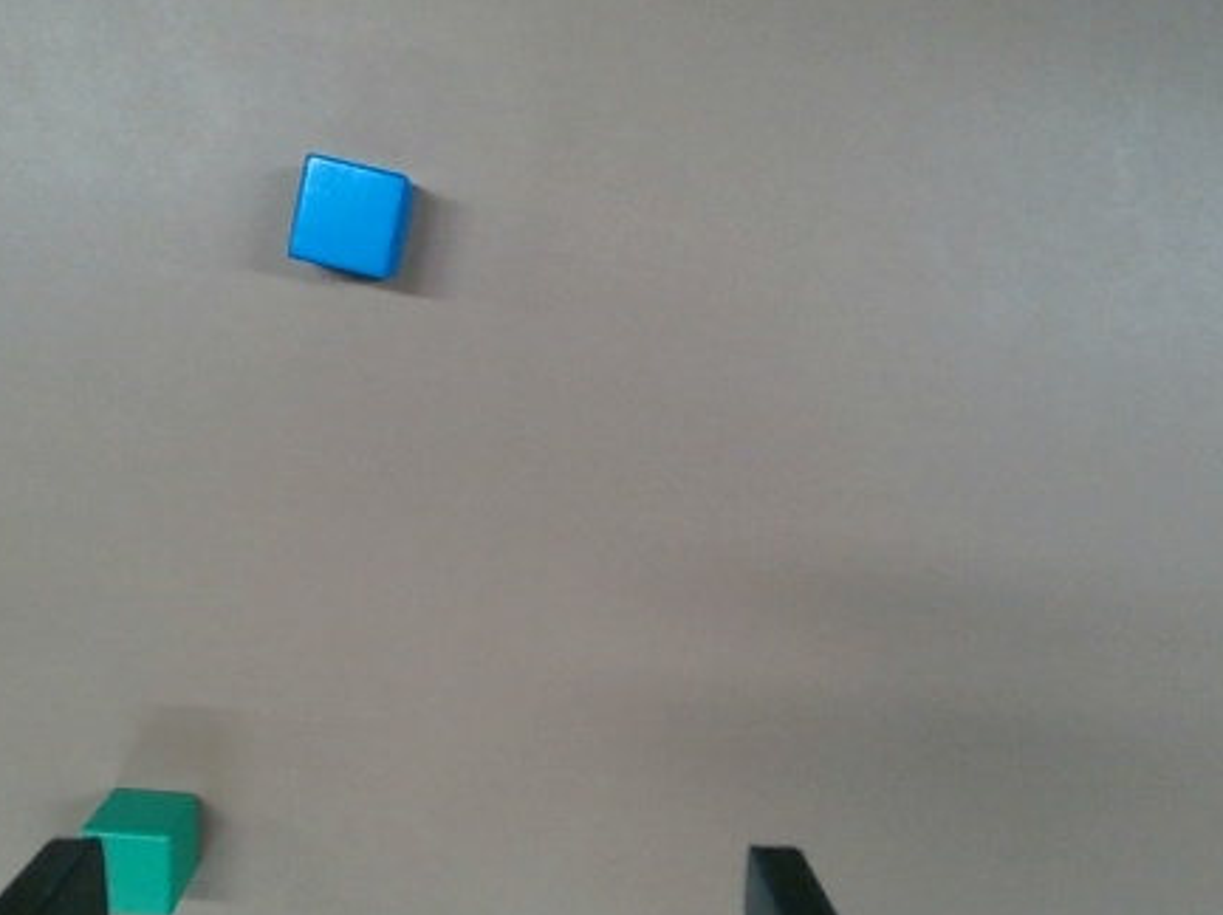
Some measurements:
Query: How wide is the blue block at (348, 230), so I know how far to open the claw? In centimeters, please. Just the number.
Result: 5.2
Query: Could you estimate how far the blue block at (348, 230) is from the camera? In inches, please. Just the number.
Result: 20.4
